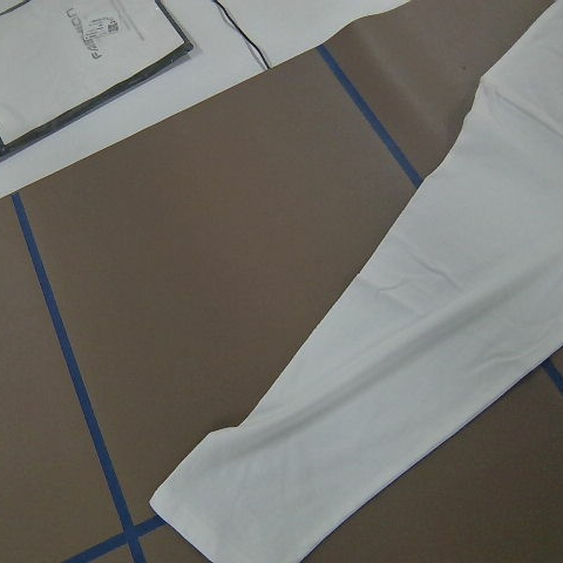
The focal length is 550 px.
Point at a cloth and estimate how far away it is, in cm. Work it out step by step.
Position in the image: (486, 275)
Edge pixels: (374, 254), (525, 373)
Size in pixels = √((525 - 374)² + (373 - 254)²) = 192 px
True size ≈ 17.3 cm
Depth = focal length · true size / size in pixels = 550 · 17.3 / 192 = 49.6 cm
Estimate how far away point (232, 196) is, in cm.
59.5
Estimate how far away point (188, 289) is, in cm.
56.4
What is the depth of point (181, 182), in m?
0.61
